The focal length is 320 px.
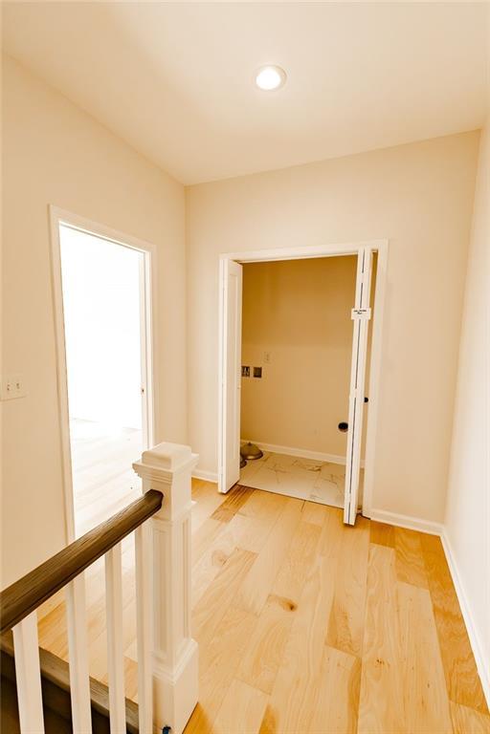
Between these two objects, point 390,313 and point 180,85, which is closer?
point 180,85

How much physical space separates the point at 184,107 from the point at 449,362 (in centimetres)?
237

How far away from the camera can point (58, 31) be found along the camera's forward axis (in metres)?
1.43

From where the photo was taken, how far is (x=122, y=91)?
179 cm

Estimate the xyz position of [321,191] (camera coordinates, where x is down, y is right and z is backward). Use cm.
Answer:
(-136, 59, -252)

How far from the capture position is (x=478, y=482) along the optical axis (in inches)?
66.4

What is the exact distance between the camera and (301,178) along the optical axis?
8.42 ft

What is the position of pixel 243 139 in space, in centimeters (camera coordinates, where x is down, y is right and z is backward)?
(-157, -1, -223)

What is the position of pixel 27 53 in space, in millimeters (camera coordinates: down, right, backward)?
(-1490, -1032, -1538)

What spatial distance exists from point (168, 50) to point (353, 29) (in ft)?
2.74

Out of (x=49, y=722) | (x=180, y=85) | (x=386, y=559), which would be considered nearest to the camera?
(x=49, y=722)

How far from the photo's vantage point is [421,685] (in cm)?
138

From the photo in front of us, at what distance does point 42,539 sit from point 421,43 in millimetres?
3128

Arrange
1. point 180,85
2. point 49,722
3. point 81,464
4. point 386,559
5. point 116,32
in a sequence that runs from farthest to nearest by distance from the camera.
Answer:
point 81,464 → point 386,559 → point 180,85 → point 116,32 → point 49,722

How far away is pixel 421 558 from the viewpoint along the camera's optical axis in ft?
7.06

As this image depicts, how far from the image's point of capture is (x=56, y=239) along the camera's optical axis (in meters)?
1.81

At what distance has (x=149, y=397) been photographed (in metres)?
2.70

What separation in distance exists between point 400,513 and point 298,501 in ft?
2.64

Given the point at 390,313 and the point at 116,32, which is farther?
the point at 390,313

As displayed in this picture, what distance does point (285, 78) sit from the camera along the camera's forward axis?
1.68 metres

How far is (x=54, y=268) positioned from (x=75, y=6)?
110 centimetres

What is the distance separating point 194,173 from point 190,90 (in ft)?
3.20

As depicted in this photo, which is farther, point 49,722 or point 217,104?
point 217,104
